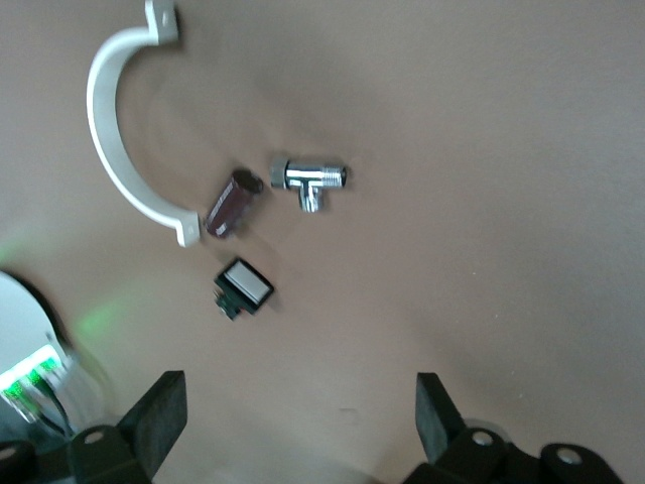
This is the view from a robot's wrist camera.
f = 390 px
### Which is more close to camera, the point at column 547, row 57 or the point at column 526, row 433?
The point at column 547, row 57.

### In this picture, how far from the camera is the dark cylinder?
324 millimetres.

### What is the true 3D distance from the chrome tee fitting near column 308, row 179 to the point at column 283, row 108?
59 millimetres.

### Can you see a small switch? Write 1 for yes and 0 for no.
1

